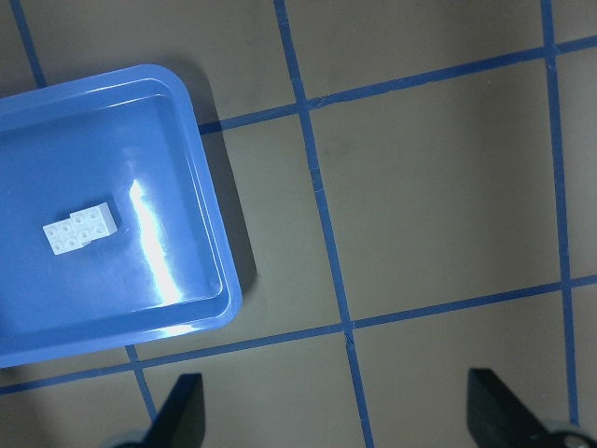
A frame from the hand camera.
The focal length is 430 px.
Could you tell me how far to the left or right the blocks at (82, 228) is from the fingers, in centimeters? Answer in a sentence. Lining my fingers up with the blocks at (82, 228) takes a sideways move of 23.3 cm to the left.
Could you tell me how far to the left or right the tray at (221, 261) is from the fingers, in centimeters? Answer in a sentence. Lining my fingers up with the tray at (221, 261) takes a sideways move of 9.2 cm to the left.
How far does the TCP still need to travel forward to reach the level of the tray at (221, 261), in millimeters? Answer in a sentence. Projected onto the approach axis, the distance from the fingertips to the tray at (221, 261) comes to 274 mm.
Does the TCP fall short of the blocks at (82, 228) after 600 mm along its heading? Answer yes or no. No
